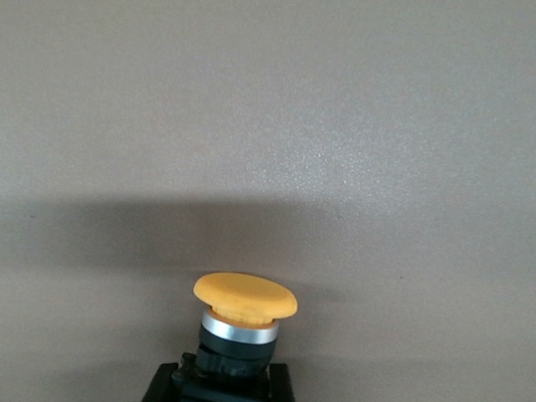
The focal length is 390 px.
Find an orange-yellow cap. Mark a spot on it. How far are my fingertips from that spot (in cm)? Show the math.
Where the fingertips would meet: pixel (223, 384), depth: about 16.4 cm
Orange-yellow cap: pixel (251, 300), depth: about 13.9 cm
Forward = object depth - fingertip depth = 13.9 - 16.4 = -2.5 cm
Right of the fingertips: about 1.2 cm
Down from the fingertips: about -3.9 cm
Distance = sqrt(forward^2 + right^2 + down^2) = sqrt((-2.5)^2 + 1.2^2 + (-3.9)^2) = 4.8 cm
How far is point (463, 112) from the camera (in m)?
0.150
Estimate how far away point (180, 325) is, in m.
0.162
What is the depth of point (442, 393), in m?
0.163
